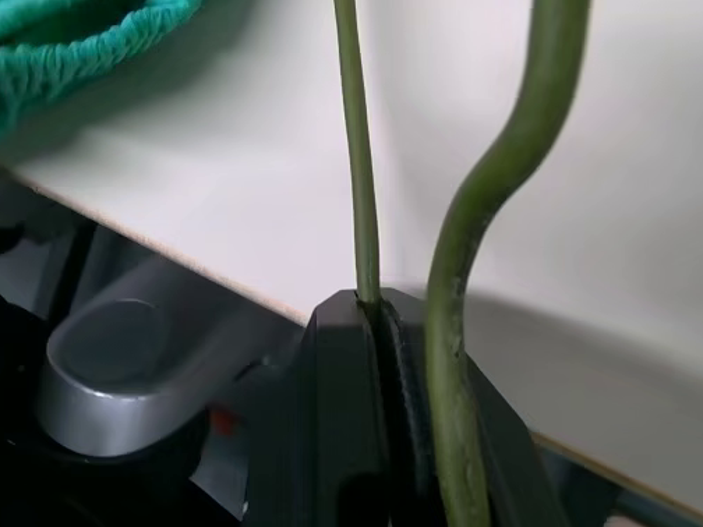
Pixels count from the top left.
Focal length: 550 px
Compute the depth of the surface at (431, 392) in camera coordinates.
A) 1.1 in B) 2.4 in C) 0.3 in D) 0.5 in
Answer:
B)
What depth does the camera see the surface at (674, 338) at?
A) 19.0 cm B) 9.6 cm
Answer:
B)
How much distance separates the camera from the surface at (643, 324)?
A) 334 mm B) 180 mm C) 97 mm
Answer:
C)
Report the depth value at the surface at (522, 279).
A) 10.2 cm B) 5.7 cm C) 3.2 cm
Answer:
A)
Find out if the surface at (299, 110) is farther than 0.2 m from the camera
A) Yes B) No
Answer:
B)
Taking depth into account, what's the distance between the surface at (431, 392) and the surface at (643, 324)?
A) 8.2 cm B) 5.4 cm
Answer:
B)
